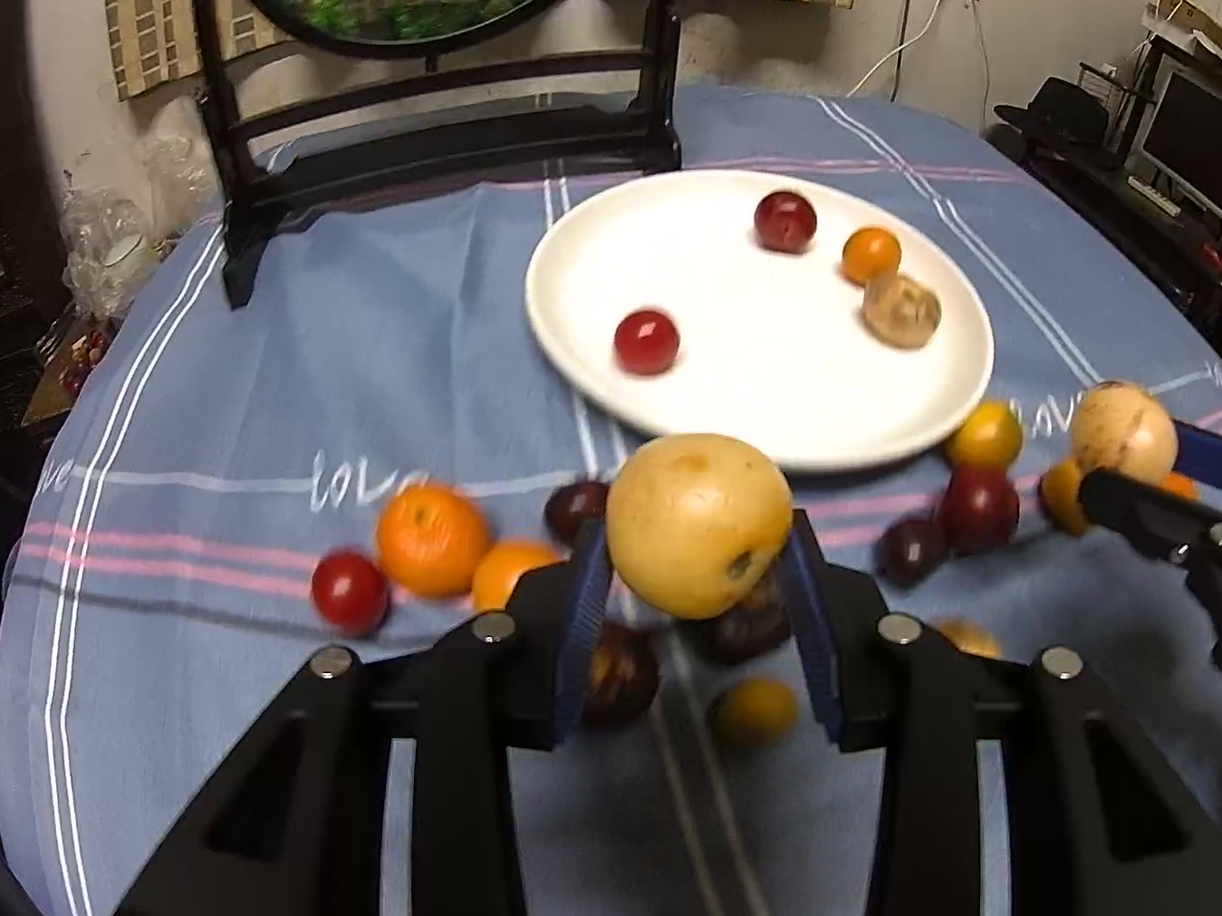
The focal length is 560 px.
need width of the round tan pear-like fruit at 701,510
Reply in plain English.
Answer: In reality, the round tan pear-like fruit at 701,510 is 35 mm wide.
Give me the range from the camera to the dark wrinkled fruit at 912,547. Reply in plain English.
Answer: The distance from the camera to the dark wrinkled fruit at 912,547 is 198 mm.
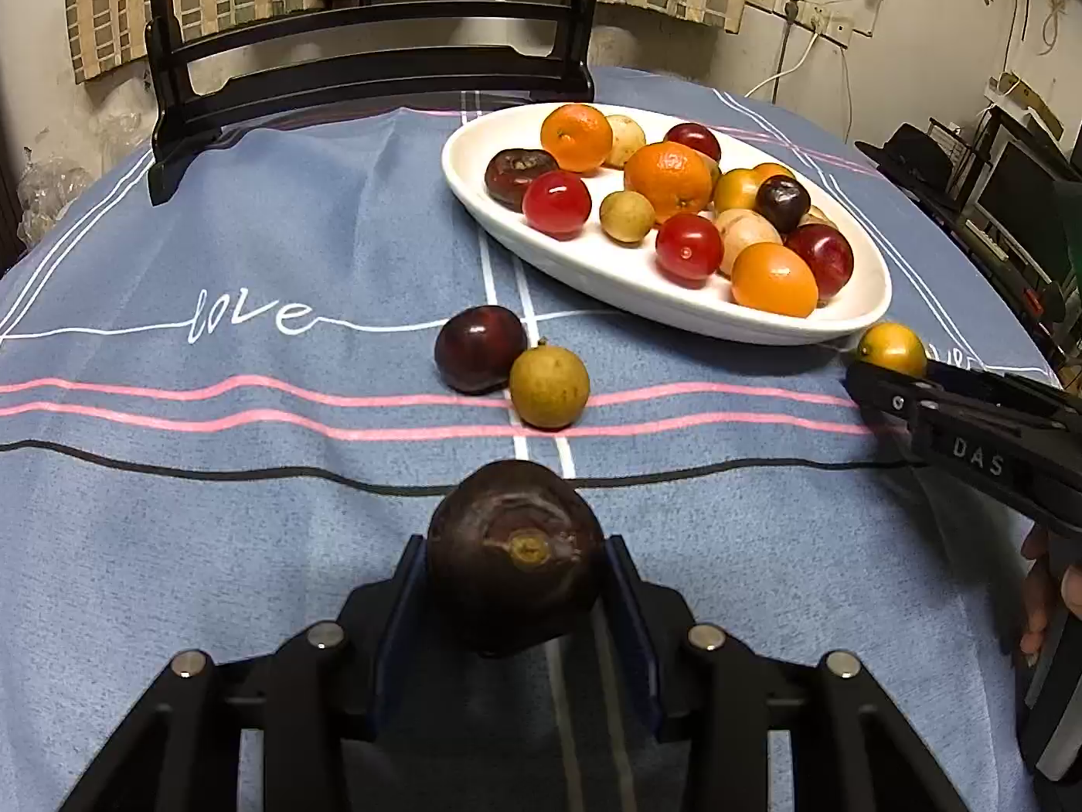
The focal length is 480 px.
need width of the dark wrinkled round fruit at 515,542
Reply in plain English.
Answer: In reality, the dark wrinkled round fruit at 515,542 is 43 mm wide.
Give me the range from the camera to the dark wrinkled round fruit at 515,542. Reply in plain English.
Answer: The distance from the camera to the dark wrinkled round fruit at 515,542 is 105 mm.
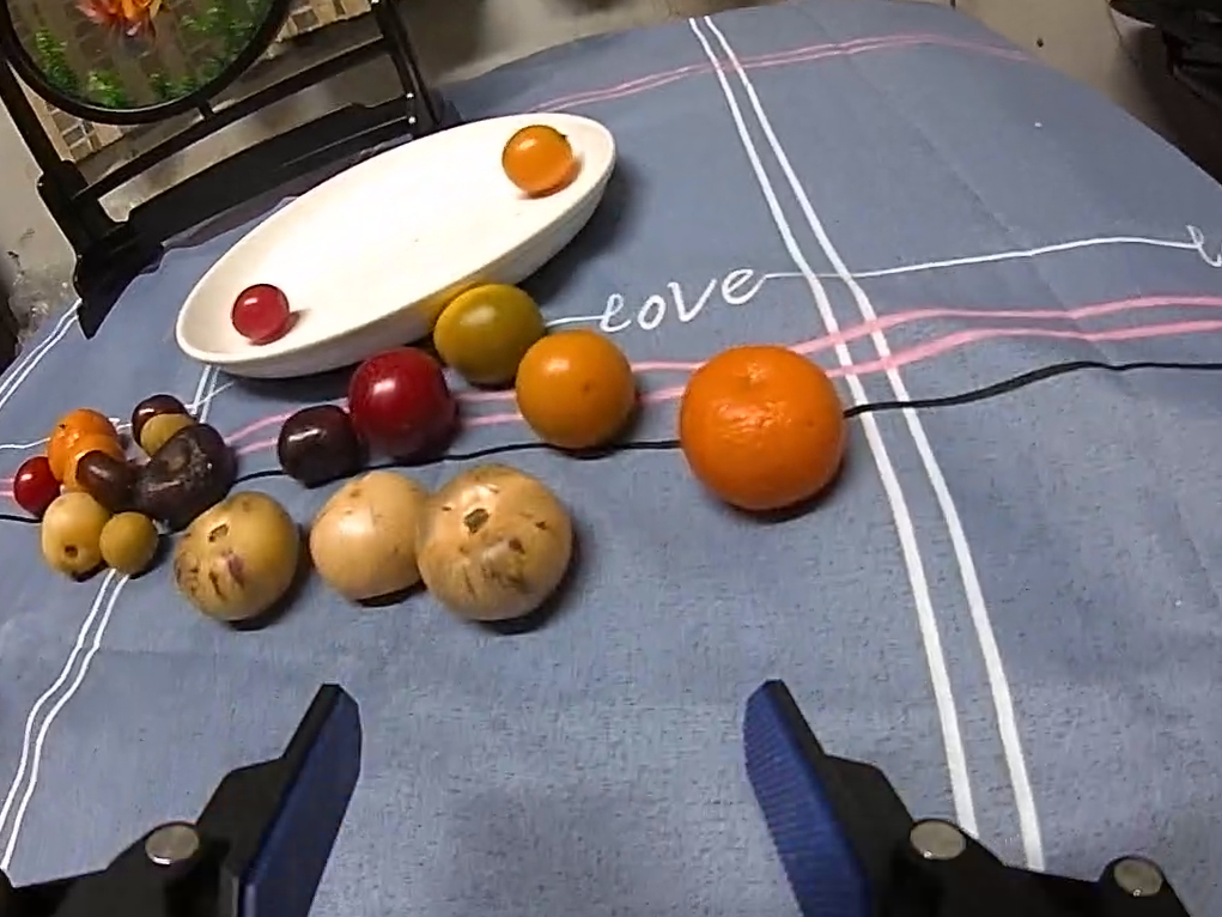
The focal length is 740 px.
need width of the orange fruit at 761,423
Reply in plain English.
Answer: In reality, the orange fruit at 761,423 is 44 mm wide.
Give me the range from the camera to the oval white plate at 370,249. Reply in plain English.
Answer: The distance from the camera to the oval white plate at 370,249 is 406 mm.
